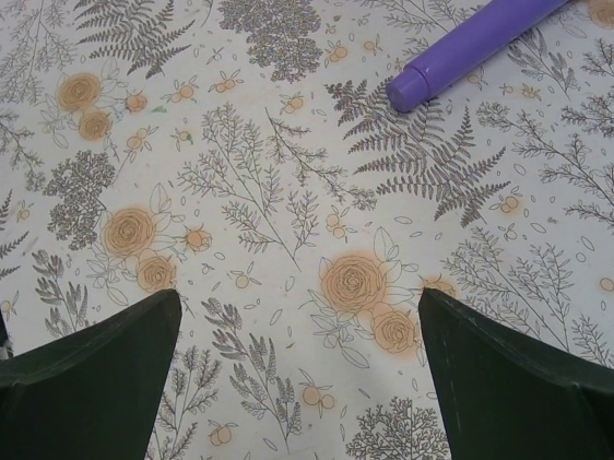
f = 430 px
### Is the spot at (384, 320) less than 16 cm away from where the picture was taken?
no

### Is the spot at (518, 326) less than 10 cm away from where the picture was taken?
no

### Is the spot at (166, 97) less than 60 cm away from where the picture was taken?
yes

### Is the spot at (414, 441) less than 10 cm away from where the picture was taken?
no

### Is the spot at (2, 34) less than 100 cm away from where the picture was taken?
yes

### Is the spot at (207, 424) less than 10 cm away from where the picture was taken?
no

